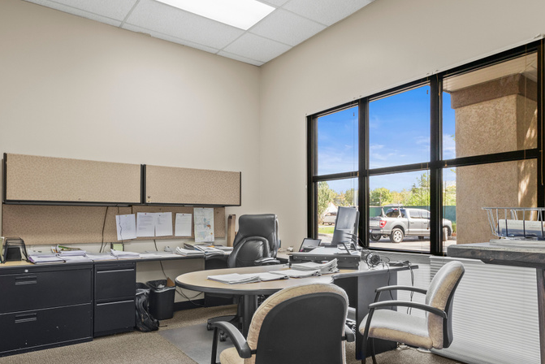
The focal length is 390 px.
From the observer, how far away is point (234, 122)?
535cm

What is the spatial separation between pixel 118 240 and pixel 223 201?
1.32 m

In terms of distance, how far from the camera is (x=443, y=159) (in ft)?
11.4

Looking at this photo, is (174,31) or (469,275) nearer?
(469,275)

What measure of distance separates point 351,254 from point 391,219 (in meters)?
1.16

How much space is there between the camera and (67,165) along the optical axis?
12.6 ft

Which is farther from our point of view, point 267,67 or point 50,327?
point 267,67

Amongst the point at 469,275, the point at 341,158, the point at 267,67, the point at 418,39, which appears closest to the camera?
the point at 469,275

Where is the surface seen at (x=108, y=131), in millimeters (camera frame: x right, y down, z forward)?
(-1833, -555, 4305)

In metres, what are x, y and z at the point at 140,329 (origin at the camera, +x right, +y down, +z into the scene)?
(-1.32, 1.47, 3.71)

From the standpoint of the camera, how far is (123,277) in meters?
3.64

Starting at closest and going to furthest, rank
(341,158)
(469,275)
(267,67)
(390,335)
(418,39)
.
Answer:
(390,335) → (469,275) → (418,39) → (341,158) → (267,67)

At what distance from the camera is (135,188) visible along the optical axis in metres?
4.21

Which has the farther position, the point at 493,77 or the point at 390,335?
the point at 493,77

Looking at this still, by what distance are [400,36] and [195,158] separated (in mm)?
2689

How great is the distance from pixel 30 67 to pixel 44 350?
2.75 metres

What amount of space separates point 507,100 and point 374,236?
5.58ft

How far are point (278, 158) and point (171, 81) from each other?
1653mm

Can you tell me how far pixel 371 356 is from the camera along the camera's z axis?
122 inches

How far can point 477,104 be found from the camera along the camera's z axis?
327 centimetres

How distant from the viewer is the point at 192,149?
4914mm

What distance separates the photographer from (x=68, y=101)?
4.10 m

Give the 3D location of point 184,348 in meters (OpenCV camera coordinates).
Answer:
(-0.77, 1.46, 3.26)
